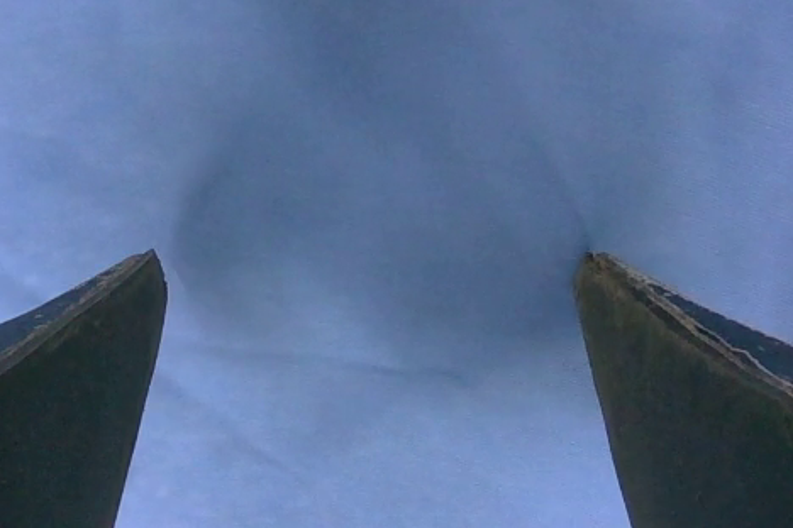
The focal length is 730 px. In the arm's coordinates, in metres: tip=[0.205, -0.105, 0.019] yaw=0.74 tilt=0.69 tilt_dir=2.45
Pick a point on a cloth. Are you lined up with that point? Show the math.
Cloth: pixel (366, 38)
Going straight down, the gripper lands at: (371, 260)
Offset right in the image: about 0.000 m
Offset up in the image: about 0.046 m
Image right, in the arm's axes = (cos(yaw), sin(yaw)) = (cos(0.74), sin(0.74)) = (0.738, 0.674)
Image up, in the arm's axes = (-sin(yaw), cos(yaw)) = (-0.674, 0.738)
Move = offset right * image right + offset up * image up = 0.000 * (0.738, 0.674) + 0.046 * (-0.674, 0.738) = (-0.031, 0.034) m
New position = tip + move = (0.205, -0.105) + (-0.031, 0.034) = (0.174, -0.071) m
Distance to move = sqrt((-0.031)^2 + 0.034^2) = 0.046 m
Lined up (within 0.02 m)? 0.046 >= 0.02, so no
